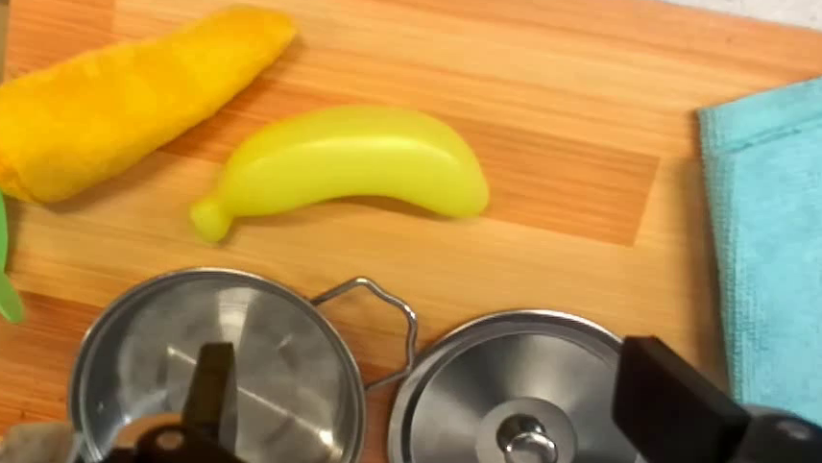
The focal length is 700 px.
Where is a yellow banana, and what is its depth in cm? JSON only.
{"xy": [349, 162], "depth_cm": 22.4}
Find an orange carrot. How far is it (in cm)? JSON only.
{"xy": [128, 105], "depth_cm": 21.8}
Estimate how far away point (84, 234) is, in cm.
25.8
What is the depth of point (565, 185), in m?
0.239
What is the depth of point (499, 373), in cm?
25.4
